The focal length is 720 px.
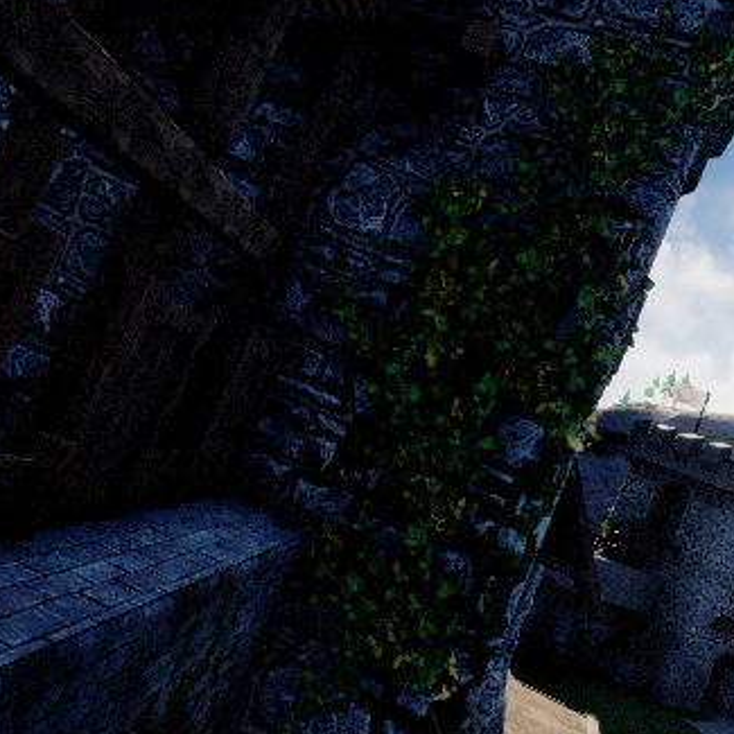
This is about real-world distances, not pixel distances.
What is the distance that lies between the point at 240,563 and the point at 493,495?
2.57m

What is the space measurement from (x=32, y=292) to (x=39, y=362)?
5.46m

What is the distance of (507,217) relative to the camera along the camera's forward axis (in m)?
7.29

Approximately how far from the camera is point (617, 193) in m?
7.16

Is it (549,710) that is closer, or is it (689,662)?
(549,710)

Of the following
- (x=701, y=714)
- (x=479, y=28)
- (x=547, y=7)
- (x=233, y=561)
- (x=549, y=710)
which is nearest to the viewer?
(x=233, y=561)

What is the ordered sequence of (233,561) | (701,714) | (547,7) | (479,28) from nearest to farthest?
(233,561) → (479,28) → (547,7) → (701,714)

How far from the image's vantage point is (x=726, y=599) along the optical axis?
48.9 metres

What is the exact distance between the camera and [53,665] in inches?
140

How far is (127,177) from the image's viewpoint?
882cm

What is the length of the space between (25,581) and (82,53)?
8.89 ft

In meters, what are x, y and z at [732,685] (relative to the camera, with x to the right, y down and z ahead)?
(26.04, 22.30, 50.49)

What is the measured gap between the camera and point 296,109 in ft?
27.3

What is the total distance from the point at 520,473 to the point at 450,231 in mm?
2547

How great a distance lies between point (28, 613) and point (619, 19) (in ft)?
24.8

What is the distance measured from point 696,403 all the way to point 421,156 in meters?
51.8

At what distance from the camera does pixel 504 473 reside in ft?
23.4

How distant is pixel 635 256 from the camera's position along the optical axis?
7119 millimetres

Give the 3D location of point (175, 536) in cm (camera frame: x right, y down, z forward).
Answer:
(-140, 125, 580)

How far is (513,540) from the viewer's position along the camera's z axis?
23.2 ft

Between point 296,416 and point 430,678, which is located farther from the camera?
point 296,416

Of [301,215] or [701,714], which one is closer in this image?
[301,215]

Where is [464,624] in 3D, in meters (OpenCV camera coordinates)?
(0.97, 2.42, 7.07)
